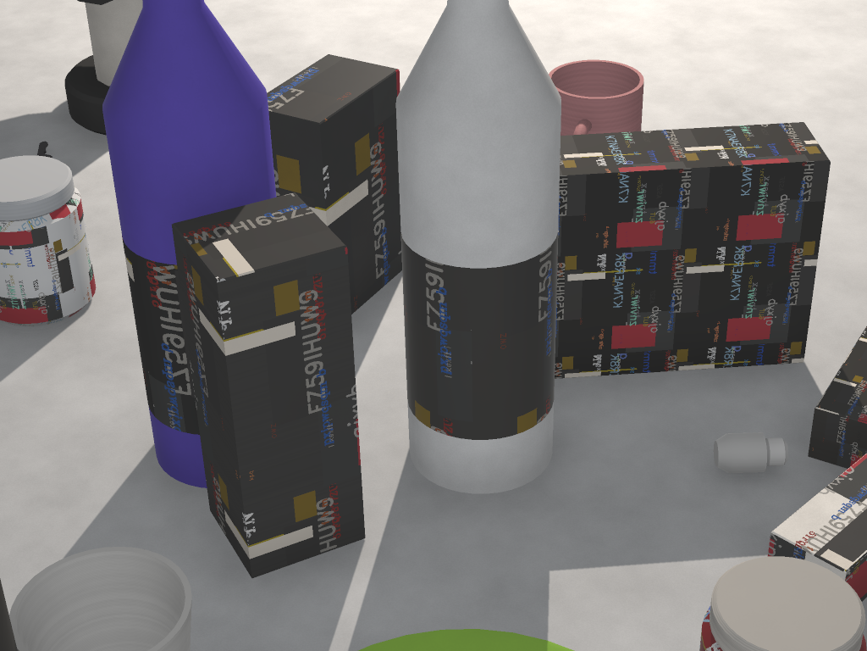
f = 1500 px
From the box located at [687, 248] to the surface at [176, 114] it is 0.34 m.
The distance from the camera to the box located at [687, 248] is 0.94 m.
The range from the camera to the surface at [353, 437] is 0.81 m.
